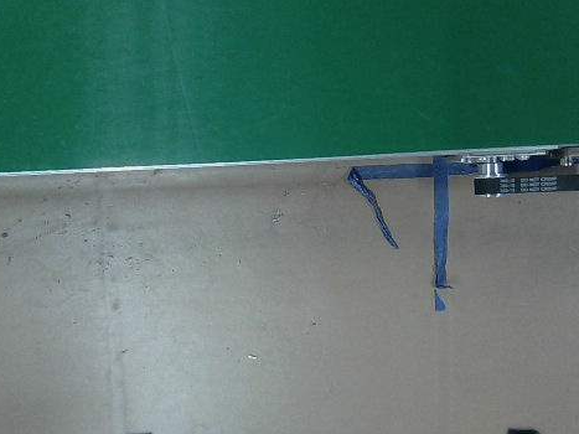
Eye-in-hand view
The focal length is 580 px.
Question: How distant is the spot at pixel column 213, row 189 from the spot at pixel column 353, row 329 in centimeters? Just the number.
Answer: 14.7

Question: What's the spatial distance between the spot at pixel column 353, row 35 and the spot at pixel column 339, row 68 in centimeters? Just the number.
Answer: 2.1

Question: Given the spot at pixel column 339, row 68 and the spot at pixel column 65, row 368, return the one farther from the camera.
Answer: spot at pixel column 65, row 368

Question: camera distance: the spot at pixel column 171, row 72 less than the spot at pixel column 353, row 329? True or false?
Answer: true

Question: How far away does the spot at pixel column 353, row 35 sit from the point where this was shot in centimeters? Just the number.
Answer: 34.4

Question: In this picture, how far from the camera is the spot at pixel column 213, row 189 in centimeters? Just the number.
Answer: 42.9

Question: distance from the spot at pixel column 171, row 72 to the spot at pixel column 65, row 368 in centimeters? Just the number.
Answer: 24.9

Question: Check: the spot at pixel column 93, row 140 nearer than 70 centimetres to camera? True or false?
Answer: true

